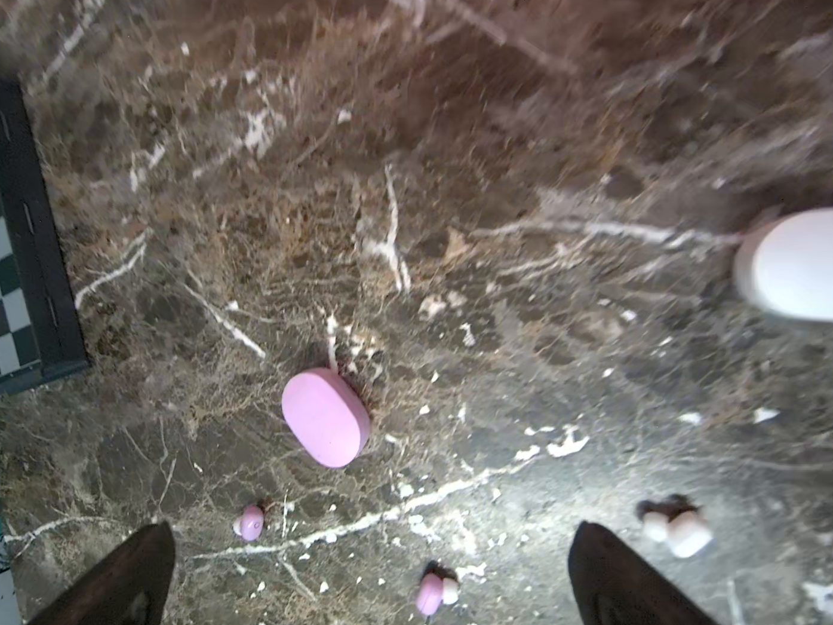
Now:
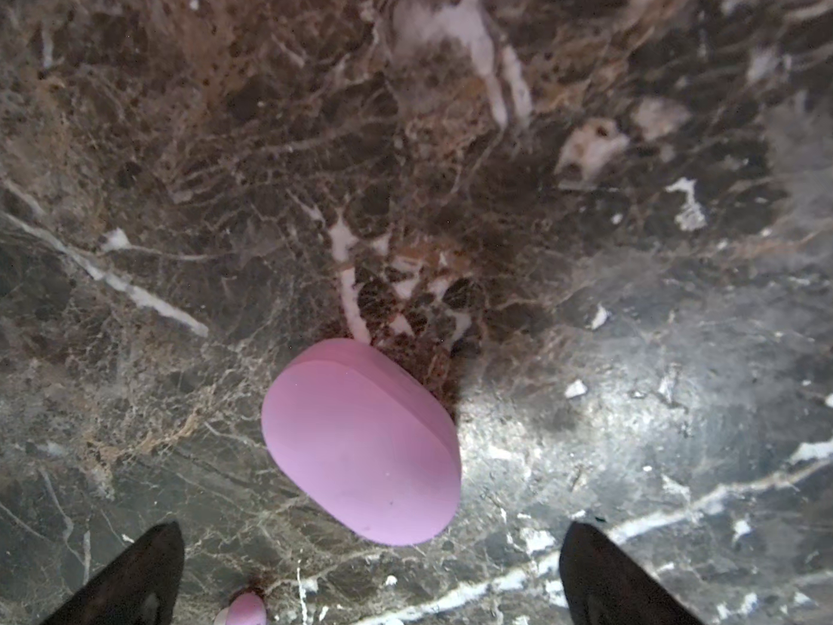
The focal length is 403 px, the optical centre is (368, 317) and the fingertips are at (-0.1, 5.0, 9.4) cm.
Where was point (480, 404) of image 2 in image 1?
[383, 411]
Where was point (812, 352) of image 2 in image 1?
[518, 407]
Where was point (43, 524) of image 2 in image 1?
[150, 451]
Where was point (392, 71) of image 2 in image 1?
[359, 261]
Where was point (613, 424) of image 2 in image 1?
[440, 430]
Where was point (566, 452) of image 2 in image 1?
[420, 442]
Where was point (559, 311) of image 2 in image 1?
[418, 371]
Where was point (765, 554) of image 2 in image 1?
[508, 510]
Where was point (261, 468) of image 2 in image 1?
[277, 432]
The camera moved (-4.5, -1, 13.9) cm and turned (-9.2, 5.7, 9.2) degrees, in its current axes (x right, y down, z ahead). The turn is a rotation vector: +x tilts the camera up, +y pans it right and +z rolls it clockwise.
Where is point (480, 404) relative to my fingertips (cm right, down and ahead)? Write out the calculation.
Same point in image 1: (383, 411)
Lens distortion: small
With the camera's turn undone = (383, 411) rotated by (9.2, -5.7, -9.2) degrees = (352, 345)
Shift in x = 352 − 480 = -128 px
Pixels from centre = 352 − 368 = -16 px
Depth = (focal length × move right − pixels from centre × move ahead) / shift = (403 × (-4.5) − (-16) × 13.9) / (-128) = (-1813.5 − (-222.4)) / (-128) = -1591.1 / (-128) = 12.4 cm
Right of the camera ≈ 3.4 cm
Down from the camera ≈ 2.5 cm
From the fingertips = (right, down, depth) − fingertips = (3.4, 2.5, 12.4) − (-0.1, 5.0, 9.4) = (3.5, -2.5, 3.0) cm
Between the fingers? no
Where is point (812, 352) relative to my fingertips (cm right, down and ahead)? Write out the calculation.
Same point in image 1: (518, 407)
Lens distortion: small
With the camera's turn undone = (518, 407) rotated by (9.2, -5.7, -9.2) degrees = (478, 319)
Shift in x = 478 − 812 = -334 px
Pixels from centre = 478 − 368 = 110 px
Depth = (focal length × move right − pixels from centre × move ahead) / shift = (403 × (-4.5) − 110 × 13.9) / (-334) = (-1813.5 − 1529) / (-334) = -3342.5 / (-334) = 10.0 cm
Right of the camera = (x − centre x) × depth / focal length = (812 − 368) × 10.0 / 403 = 11.0 cm
Down from the camera = (y − centre y) × depth / focal length = (352 − 317) × 10.0 / 403 = 0.9 cm
From the fingertips = (right, down, depth) − fingertips = (11.0, 0.9, 10.0) − (-0.1, 5.0, 9.4) = (11.1, -4.1, 0.6) cm
Between the fingers? no
